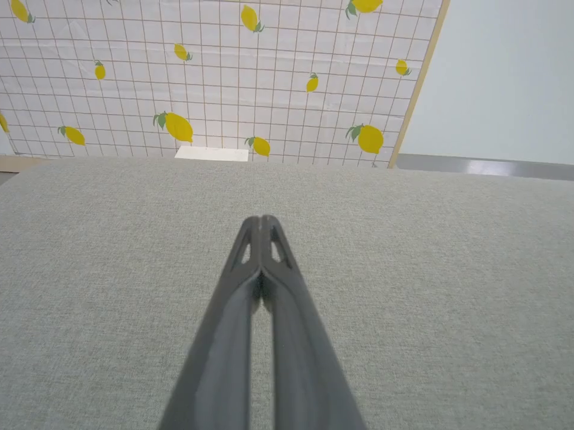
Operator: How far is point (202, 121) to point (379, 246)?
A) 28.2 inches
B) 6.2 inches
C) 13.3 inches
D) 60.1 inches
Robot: A
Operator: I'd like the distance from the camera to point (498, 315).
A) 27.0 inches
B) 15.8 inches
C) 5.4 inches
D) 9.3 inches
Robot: D
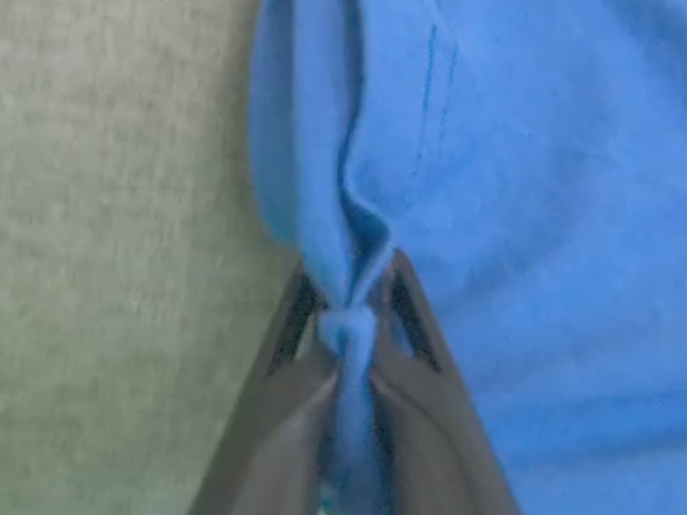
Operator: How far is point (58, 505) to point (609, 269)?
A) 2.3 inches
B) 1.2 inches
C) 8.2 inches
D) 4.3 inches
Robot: D
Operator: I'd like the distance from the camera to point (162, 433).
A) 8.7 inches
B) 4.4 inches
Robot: B
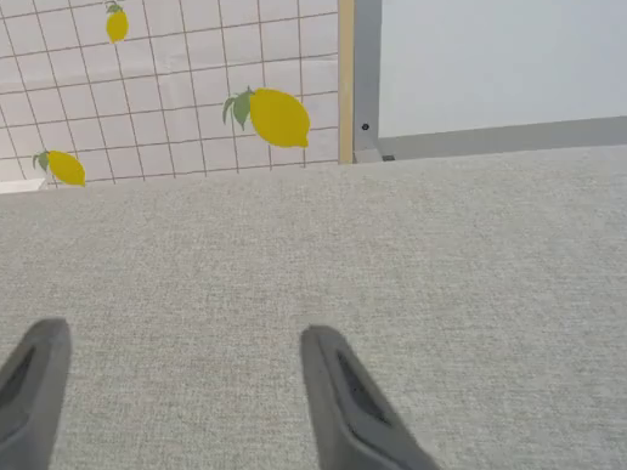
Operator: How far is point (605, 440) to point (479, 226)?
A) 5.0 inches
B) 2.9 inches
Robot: A
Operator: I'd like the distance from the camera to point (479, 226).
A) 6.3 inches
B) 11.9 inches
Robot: B
